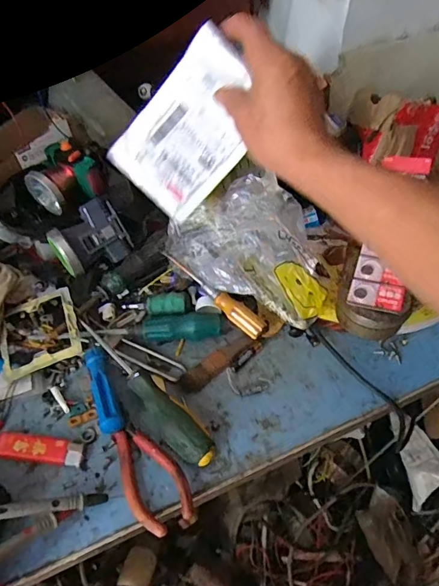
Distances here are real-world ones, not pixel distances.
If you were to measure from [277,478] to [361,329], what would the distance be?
1.222 ft

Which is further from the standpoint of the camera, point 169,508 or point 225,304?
point 225,304

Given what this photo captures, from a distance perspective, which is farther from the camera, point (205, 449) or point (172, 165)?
point (172, 165)

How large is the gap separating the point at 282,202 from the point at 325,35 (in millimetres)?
313

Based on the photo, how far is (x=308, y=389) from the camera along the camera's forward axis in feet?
1.497

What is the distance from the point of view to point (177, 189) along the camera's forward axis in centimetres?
48.6

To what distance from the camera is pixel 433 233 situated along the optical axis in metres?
0.306

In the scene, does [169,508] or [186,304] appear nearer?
[169,508]

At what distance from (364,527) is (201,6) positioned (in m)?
0.798

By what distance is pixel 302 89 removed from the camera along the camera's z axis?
0.374 meters

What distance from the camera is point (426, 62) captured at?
69.1 centimetres

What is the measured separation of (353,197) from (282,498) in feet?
1.763

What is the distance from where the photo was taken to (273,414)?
43.9 centimetres

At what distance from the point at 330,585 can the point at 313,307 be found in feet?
1.686

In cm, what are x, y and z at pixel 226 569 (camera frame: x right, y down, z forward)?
(1.1, 45.6, 74.0)

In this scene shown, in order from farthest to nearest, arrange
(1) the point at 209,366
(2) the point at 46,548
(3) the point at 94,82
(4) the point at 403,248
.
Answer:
(3) the point at 94,82, (1) the point at 209,366, (2) the point at 46,548, (4) the point at 403,248

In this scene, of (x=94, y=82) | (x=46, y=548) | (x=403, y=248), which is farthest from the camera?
(x=94, y=82)

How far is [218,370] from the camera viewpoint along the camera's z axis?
1.526 feet

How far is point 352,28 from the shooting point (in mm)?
588

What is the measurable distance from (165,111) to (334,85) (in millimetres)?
274

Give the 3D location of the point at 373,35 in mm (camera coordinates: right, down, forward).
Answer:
(215, -359, 625)

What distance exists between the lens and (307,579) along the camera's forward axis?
687mm

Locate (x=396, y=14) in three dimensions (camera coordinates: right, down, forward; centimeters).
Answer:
(24.7, -38.8, 62.6)
